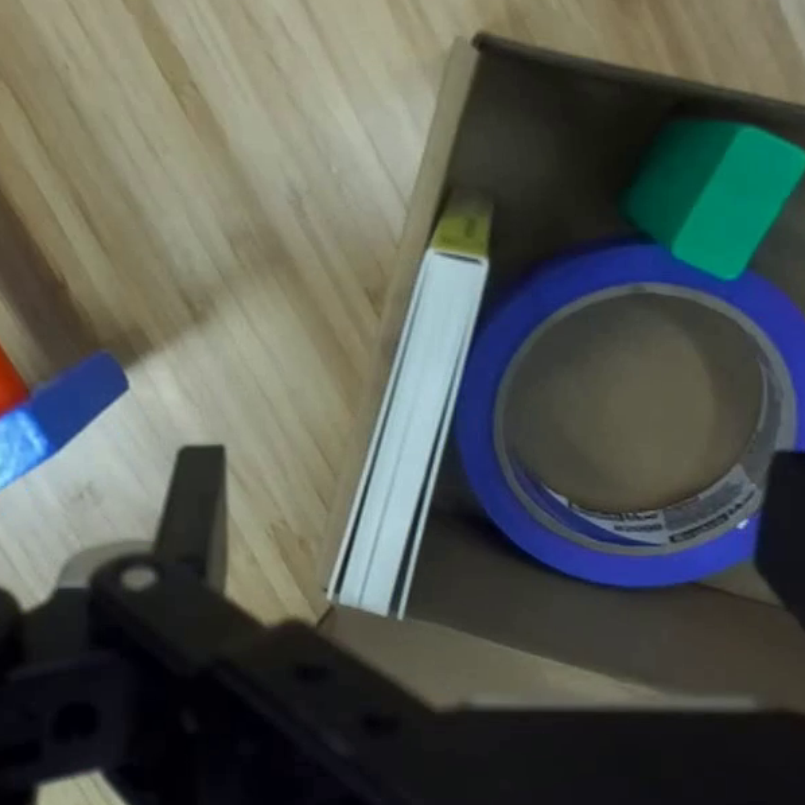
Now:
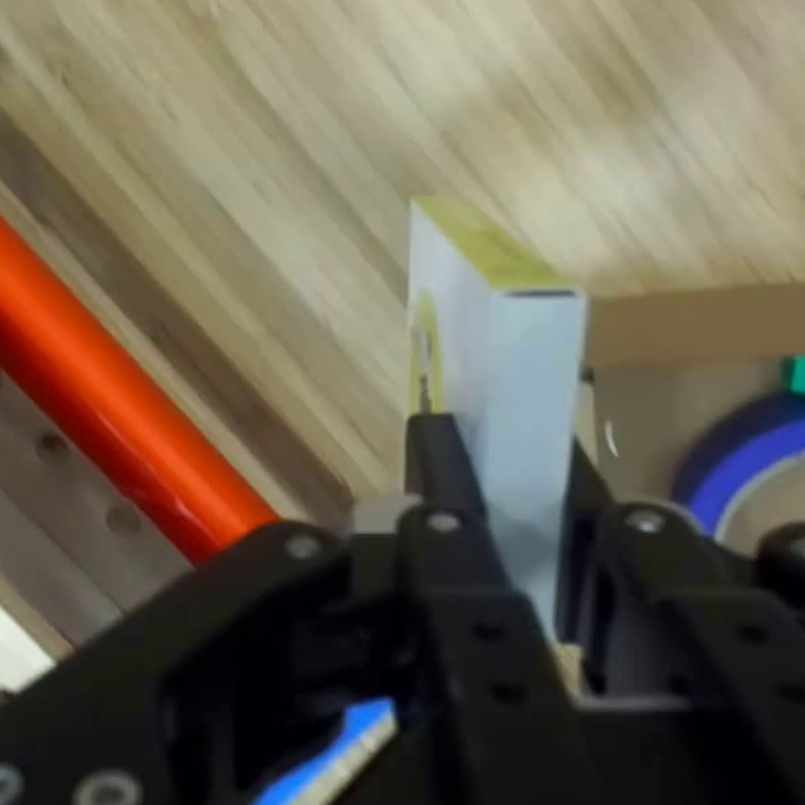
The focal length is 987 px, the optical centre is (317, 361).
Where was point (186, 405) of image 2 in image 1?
out of view
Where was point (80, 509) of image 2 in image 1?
out of view
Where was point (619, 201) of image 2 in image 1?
out of view
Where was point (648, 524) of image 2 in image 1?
on the gripper
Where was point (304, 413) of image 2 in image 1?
[26, 183]
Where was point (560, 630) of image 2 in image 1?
on the gripper
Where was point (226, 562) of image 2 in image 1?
on the gripper
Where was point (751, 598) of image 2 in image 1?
on the gripper
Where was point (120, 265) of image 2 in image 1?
out of view
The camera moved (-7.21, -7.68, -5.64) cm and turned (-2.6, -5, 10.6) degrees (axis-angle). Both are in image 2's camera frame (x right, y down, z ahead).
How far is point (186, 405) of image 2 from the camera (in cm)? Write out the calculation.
In image 1: out of view, so can't triangulate
Depth ~ 39.2 cm
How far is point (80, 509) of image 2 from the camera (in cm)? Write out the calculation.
In image 1: out of view, so can't triangulate
Depth ~ 41.0 cm
